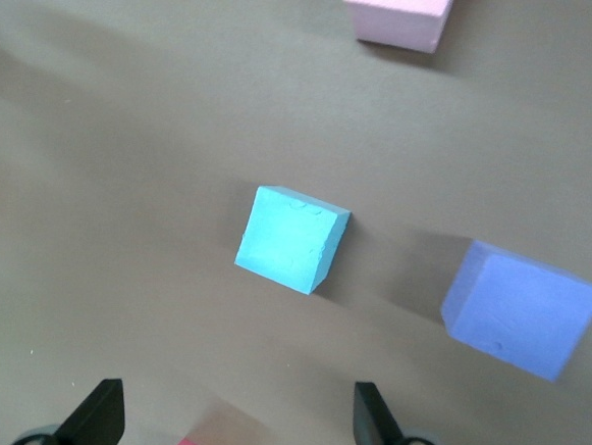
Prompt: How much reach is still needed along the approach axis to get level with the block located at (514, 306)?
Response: About 6.9 cm along the axis.

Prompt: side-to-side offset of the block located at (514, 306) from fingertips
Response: Should be 15.7 cm right.

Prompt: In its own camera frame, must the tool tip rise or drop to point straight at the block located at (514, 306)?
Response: Shift up, then it points at the block located at (514, 306).

